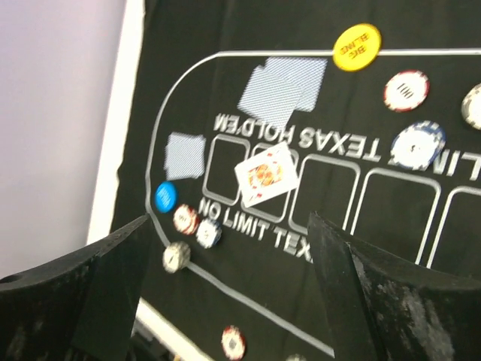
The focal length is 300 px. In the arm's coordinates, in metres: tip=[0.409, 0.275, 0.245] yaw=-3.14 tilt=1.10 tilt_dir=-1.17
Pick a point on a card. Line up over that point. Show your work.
Card: pixel (266, 176)
Where the gripper would land: (359, 212)
Error right in the picture ≈ -0.120 m
Error up in the picture ≈ 0.049 m
Picture right, in the arm's axes = (cos(yaw), sin(yaw)) = (cos(-3.14), sin(-3.14)) = (-1.000, -0.002)
Picture up, in the arm's axes = (-sin(yaw), cos(yaw)) = (0.002, -1.000)
Move = error right × picture right + error up × picture up = -0.120 × (-1.000, -0.002) + 0.049 × (0.002, -1.000) = (0.120, -0.049) m
Goal = tip + move = (0.409, 0.275) + (0.120, -0.049) = (0.529, 0.226) m
Length of the move = √(0.120² + (-0.049)²) = 0.130 m
Lined up already (within 0.02 m)? 0.130 ≥ 0.02, so no
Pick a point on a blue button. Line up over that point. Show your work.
Blue button: pixel (166, 195)
Where the gripper would land: (359, 212)
Error right in the picture ≈ -0.325 m
Error up in the picture ≈ 0.032 m
Picture right, in the arm's axes = (cos(yaw), sin(yaw)) = (cos(-3.14), sin(-3.14)) = (-1.000, -0.002)
Picture up, in the arm's axes = (-sin(yaw), cos(yaw)) = (0.002, -1.000)
Move = error right × picture right + error up × picture up = -0.325 × (-1.000, -0.002) + 0.032 × (0.002, -1.000) = (0.325, -0.031) m
Goal = tip + move = (0.409, 0.275) + (0.325, -0.031) = (0.734, 0.244) m
Length of the move = √(0.325² + (-0.031)²) = 0.326 m
Lined up already (within 0.02 m)? 0.326 ≥ 0.02, so no
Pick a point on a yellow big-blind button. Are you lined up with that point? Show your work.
Yellow big-blind button: pixel (358, 45)
Where the gripper would land: (359, 212)
Error right in the picture ≈ 0.010 m
Error up in the picture ≈ 0.189 m
Picture right, in the arm's axes = (cos(yaw), sin(yaw)) = (cos(-3.14), sin(-3.14)) = (-1.000, -0.002)
Picture up, in the arm's axes = (-sin(yaw), cos(yaw)) = (0.002, -1.000)
Move = error right × picture right + error up × picture up = 0.010 × (-1.000, -0.002) + 0.189 × (0.002, -1.000) = (-0.010, -0.189) m
Goal = tip + move = (0.409, 0.275) + (-0.010, -0.189) = (0.399, 0.086) m
Length of the move = √((-0.010)² + (-0.189)²) = 0.189 m
Lined up (within 0.02 m)? 0.189 ≥ 0.02, so no
